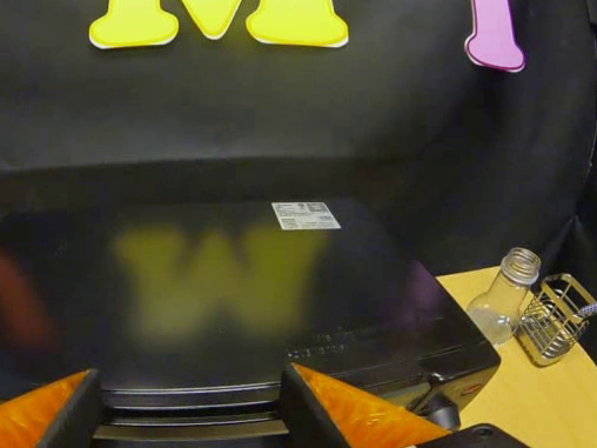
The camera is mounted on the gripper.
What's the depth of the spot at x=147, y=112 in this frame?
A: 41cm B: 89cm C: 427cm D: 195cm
A
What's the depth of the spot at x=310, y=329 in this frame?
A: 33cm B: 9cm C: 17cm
C
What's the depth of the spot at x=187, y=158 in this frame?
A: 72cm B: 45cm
B
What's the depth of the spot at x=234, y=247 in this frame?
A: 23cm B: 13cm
A
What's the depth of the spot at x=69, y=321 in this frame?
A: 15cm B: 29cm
A
